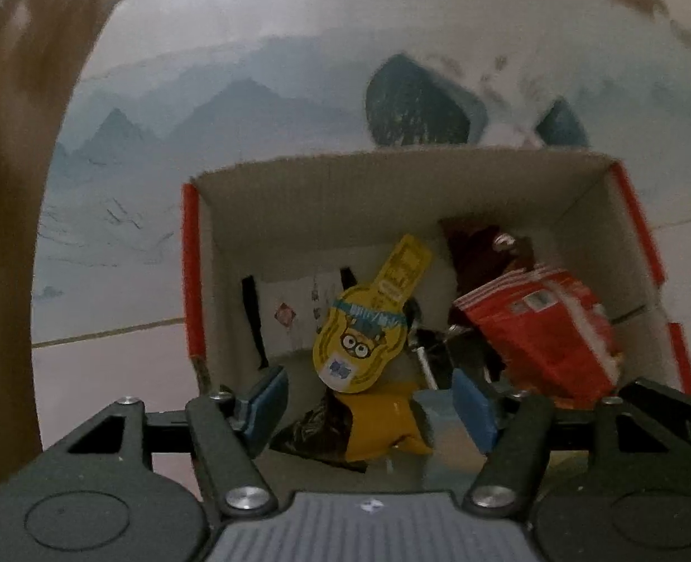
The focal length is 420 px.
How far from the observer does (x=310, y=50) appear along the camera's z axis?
38.6cm

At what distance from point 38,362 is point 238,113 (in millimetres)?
274

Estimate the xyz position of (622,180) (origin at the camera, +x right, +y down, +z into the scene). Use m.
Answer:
(0.187, -0.068, 0.233)

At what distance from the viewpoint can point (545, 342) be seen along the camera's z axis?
0.211 metres

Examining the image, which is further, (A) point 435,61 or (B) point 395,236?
(A) point 435,61

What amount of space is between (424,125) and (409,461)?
0.284 metres

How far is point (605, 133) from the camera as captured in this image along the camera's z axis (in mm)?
389

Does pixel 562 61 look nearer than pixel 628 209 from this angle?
No

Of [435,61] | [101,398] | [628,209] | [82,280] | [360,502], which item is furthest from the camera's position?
[435,61]

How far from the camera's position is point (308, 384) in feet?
0.888

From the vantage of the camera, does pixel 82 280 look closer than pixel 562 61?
Yes

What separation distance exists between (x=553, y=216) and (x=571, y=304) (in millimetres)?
115

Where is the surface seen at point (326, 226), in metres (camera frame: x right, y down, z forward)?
(-0.012, -0.036, 0.274)

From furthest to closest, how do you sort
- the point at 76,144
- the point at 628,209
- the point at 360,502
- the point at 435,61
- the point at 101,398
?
the point at 435,61 → the point at 76,144 → the point at 101,398 → the point at 628,209 → the point at 360,502

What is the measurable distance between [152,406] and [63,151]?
0.261 metres

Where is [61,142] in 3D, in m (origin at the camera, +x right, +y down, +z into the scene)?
(-0.284, -0.135, 0.328)

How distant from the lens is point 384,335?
0.866 feet

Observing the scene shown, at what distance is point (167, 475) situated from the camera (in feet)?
0.802

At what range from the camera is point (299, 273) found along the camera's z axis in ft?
0.975

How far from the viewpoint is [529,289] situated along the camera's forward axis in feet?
0.762

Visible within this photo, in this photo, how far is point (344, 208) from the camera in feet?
0.848

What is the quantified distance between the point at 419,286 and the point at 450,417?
0.103 meters

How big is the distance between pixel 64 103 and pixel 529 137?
1.651 m
